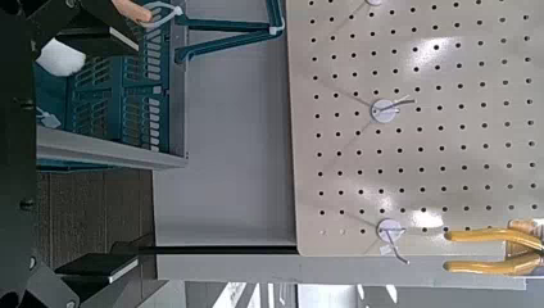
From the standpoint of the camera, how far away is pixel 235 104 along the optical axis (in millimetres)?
475

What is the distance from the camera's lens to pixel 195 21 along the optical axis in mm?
314

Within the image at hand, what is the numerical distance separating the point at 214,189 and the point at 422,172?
0.329 m

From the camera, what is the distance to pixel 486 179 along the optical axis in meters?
0.385

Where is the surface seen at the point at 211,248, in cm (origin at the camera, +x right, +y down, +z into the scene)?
(-10.0, 15.0, 44.7)

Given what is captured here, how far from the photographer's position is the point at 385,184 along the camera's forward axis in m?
0.404

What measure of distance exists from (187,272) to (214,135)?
251 millimetres

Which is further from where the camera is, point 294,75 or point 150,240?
point 150,240

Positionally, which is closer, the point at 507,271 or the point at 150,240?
the point at 507,271

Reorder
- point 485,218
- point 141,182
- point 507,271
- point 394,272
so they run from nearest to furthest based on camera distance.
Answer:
1. point 507,271
2. point 485,218
3. point 394,272
4. point 141,182

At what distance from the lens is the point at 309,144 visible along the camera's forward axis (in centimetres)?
41.9

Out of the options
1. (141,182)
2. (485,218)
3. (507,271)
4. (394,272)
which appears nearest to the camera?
(507,271)

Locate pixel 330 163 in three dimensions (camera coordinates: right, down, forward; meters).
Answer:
(0.085, 0.012, 0.415)

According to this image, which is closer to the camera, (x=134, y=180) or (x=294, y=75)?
(x=294, y=75)

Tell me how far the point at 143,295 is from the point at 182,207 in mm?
159

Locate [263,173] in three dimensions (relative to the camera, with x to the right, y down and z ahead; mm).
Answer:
(-16, 30, 469)

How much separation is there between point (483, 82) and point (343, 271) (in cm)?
34.7

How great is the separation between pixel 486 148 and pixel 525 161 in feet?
0.169

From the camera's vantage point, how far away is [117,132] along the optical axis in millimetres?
308

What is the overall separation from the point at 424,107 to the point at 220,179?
0.338 metres

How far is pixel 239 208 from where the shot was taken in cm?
47.6

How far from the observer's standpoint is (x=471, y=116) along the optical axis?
38.8cm

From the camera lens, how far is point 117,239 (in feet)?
1.358
